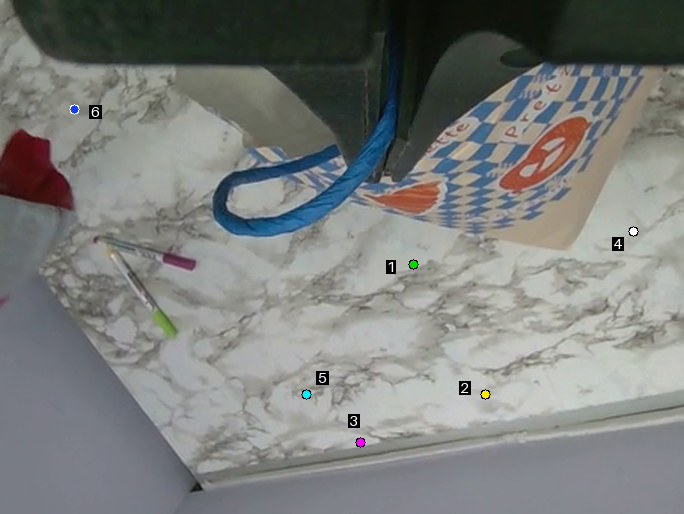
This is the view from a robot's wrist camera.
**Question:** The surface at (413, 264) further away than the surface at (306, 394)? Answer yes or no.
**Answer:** No.

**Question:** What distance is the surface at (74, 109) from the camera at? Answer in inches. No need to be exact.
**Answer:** 26 inches.

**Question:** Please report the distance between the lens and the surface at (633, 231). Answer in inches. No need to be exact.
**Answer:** 21 inches.

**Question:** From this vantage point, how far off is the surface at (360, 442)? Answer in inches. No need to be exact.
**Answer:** 31 inches.

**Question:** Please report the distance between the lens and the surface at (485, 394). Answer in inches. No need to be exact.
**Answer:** 27 inches.

